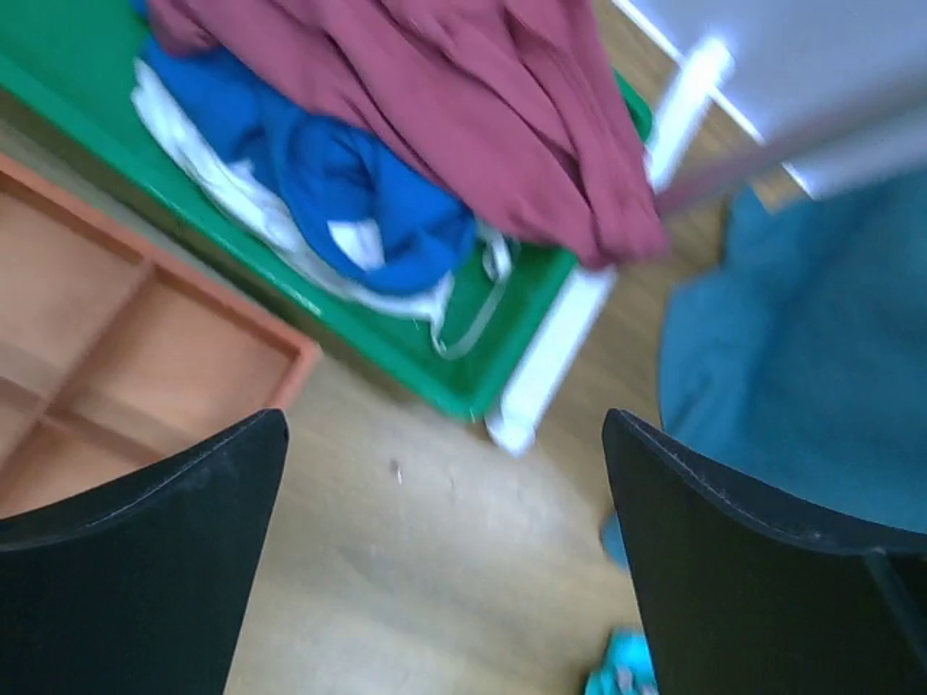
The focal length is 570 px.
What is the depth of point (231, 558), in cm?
11.6
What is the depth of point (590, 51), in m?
0.341
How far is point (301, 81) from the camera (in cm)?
27.6
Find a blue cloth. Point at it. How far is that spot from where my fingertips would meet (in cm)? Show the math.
Where the fingertips would meet: at (442, 426), depth: about 14.9 cm
Blue cloth: at (333, 170), depth: about 31.4 cm
Forward = object depth - fingertip depth = 31.4 - 14.9 = 16.5 cm
Right of the fingertips: about -6.8 cm
Down from the fingertips: about -12.1 cm
Straight-line distance = sqrt(forward^2 + right^2 + down^2) = sqrt(16.5^2 + (-6.8)^2 + (-12.1)^2) = 21.6 cm
